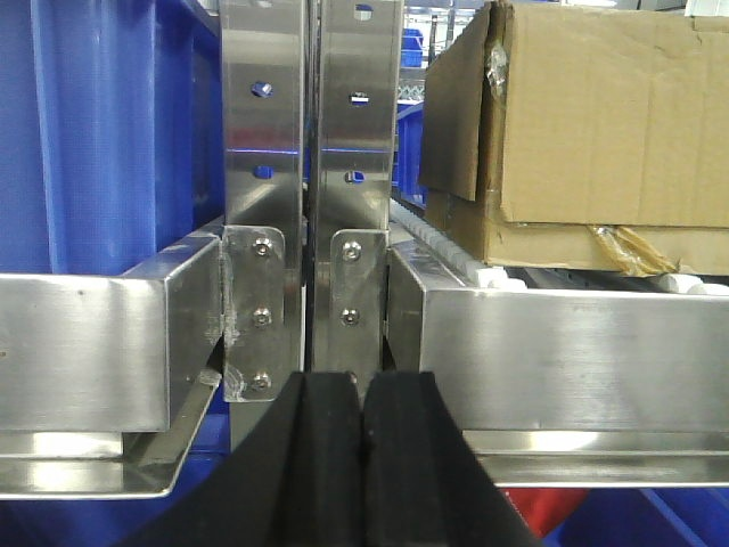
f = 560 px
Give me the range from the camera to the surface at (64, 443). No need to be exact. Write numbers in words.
Ten inches
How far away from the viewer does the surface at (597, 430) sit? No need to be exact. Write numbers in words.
Eleven inches
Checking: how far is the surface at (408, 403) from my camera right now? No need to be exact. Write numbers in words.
Four inches
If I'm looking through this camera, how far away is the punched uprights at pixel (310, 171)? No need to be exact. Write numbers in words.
Fourteen inches
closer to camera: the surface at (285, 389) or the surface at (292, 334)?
The surface at (285, 389)
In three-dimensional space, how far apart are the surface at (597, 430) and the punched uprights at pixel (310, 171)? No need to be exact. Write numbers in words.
Nine inches
